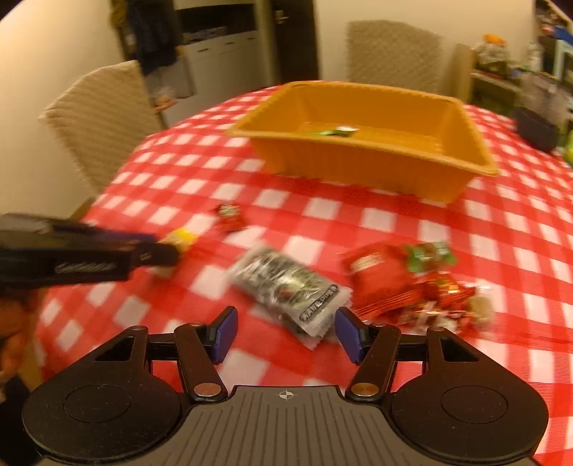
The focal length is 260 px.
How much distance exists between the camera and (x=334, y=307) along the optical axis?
0.159 m

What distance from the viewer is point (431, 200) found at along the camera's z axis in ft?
0.817

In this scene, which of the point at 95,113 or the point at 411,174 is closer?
the point at 411,174

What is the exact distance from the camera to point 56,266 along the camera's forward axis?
9.0cm

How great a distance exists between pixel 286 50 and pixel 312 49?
0.345 m

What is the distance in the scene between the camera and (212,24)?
193.3 cm

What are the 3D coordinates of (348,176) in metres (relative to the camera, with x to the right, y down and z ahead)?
(0.065, -0.074, 0.267)

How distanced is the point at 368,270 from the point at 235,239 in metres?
0.122

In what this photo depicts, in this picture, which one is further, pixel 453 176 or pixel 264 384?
pixel 453 176

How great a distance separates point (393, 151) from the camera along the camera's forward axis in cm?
20.3

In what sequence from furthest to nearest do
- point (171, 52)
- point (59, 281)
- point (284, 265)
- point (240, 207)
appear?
point (171, 52)
point (240, 207)
point (284, 265)
point (59, 281)

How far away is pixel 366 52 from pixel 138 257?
1.232 metres

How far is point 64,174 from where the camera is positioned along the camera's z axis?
1480mm

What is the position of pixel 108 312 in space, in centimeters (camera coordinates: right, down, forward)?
(-15.8, 5.7, 19.6)

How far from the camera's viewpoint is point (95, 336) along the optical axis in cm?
17.9

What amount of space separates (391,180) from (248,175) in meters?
0.164

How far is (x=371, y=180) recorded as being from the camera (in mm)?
260
